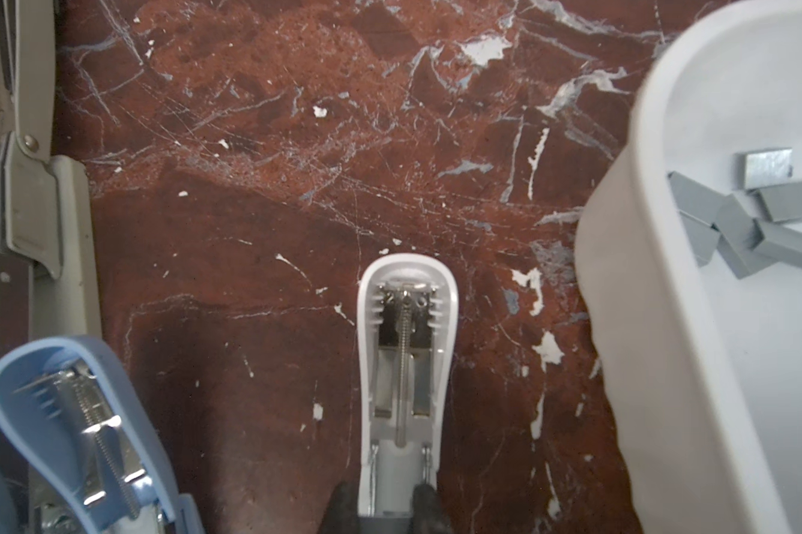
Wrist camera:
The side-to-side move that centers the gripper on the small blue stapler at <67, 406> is 8.8 centimetres to the left.
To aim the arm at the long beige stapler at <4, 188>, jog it 12.2 centimetres to the left and 5.0 centimetres up.
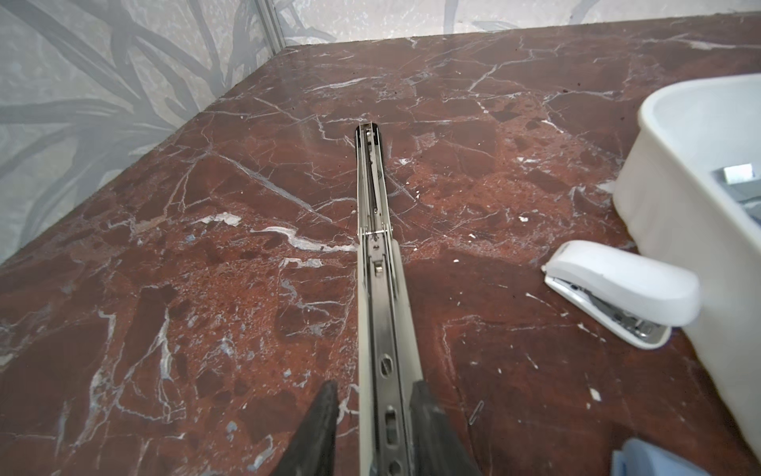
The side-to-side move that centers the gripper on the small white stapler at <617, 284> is 12.5 centimetres to the right.
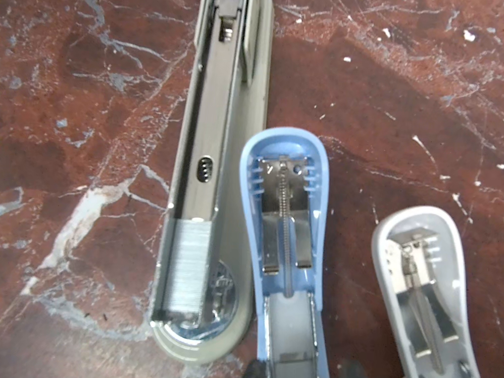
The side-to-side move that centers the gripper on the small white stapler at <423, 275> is 4.3 centimetres to the right.
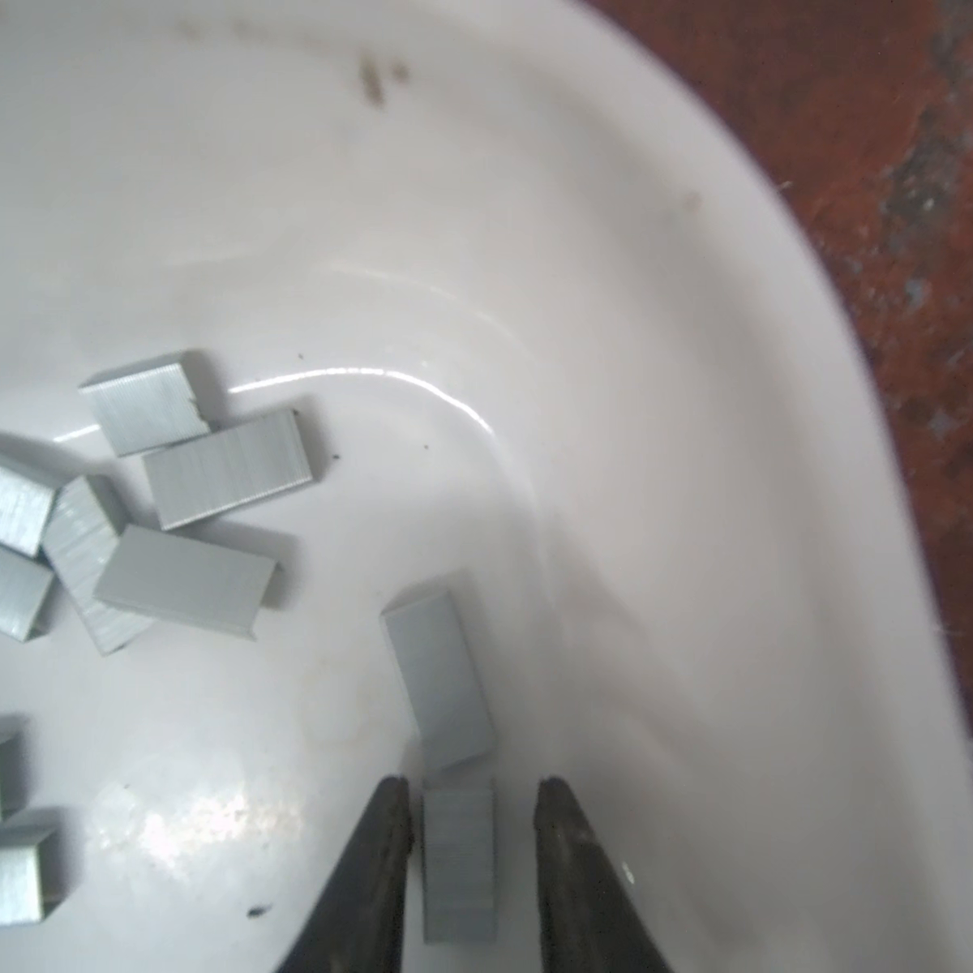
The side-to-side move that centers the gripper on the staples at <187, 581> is 4.6 centimetres to the left.
